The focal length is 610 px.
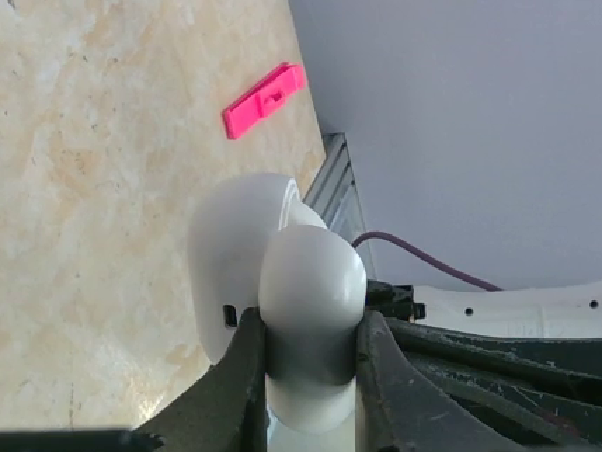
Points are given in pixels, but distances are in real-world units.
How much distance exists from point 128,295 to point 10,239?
4.03 inches

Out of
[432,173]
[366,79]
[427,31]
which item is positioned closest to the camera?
[427,31]

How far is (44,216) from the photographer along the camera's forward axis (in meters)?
0.345

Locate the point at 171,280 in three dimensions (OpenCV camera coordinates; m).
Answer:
(-0.096, 0.041, 0.457)

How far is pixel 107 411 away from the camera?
0.387 m

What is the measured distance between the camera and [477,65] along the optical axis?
70.5 centimetres

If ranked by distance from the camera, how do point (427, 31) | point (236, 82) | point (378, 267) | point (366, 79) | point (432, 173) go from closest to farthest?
point (236, 82) → point (427, 31) → point (366, 79) → point (432, 173) → point (378, 267)

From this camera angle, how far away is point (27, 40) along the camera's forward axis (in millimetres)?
338

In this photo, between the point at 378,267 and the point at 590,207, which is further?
the point at 378,267

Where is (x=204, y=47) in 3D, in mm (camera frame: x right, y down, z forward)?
(-80, -148, 509)

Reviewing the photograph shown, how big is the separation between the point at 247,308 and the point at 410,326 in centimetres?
4.8

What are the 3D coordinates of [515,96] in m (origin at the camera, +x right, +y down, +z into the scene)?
(0.254, -0.153, 0.713)

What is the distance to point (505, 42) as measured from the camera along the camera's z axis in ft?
2.233

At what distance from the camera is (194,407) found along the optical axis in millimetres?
88

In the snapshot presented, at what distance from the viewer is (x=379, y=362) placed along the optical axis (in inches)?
4.34

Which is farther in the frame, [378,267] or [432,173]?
[378,267]

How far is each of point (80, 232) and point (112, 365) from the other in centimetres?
9.1

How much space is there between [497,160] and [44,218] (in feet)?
1.927

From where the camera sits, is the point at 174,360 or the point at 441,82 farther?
the point at 441,82

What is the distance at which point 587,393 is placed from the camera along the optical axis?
0.165 meters

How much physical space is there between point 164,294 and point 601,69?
0.534 meters

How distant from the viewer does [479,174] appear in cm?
79.0

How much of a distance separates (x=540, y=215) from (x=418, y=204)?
0.163 m
